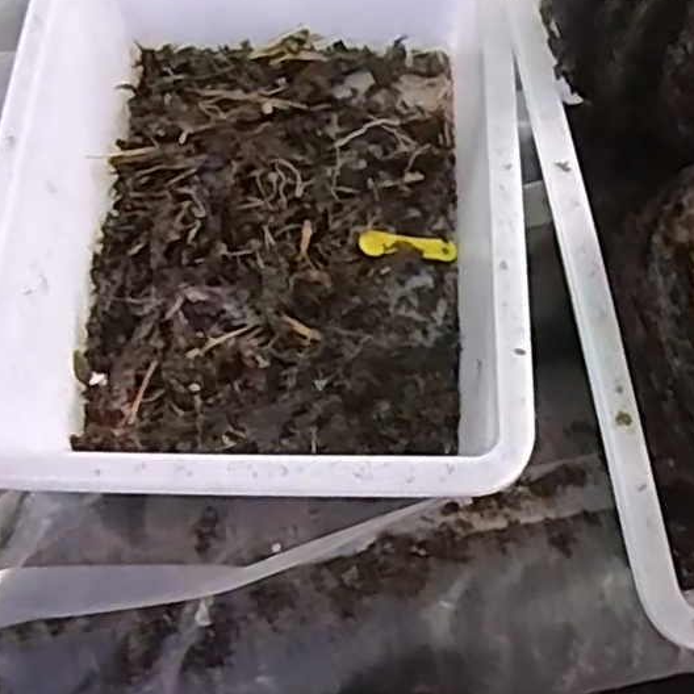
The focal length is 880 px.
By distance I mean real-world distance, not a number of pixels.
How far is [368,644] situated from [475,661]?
0.204ft

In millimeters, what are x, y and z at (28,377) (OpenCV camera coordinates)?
(-168, 16, 473)

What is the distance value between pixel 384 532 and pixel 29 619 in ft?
0.65

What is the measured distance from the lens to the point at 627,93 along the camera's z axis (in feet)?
1.51

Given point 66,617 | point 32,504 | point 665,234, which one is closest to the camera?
point 665,234

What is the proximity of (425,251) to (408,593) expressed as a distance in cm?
20.2

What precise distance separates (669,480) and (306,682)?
23.0cm

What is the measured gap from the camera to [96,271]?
0.54 metres

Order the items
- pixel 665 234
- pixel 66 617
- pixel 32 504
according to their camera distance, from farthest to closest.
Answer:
pixel 32 504
pixel 66 617
pixel 665 234

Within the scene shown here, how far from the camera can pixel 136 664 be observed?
1.618 feet

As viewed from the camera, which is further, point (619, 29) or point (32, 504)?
point (32, 504)

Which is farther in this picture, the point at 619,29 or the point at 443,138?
the point at 443,138

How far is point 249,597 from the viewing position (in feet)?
1.62

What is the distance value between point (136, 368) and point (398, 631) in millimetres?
211

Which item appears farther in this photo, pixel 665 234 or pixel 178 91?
pixel 178 91

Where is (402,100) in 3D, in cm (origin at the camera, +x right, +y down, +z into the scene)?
(3.8, -16.7, 58.9)

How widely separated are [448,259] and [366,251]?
0.05 m

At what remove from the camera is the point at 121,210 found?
55.7 centimetres

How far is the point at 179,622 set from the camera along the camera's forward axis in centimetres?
49.5

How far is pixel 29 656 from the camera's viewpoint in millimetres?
496

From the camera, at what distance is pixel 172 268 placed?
528 millimetres

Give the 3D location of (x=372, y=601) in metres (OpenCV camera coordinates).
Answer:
(0.015, 0.142, 0.499)

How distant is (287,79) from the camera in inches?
23.14
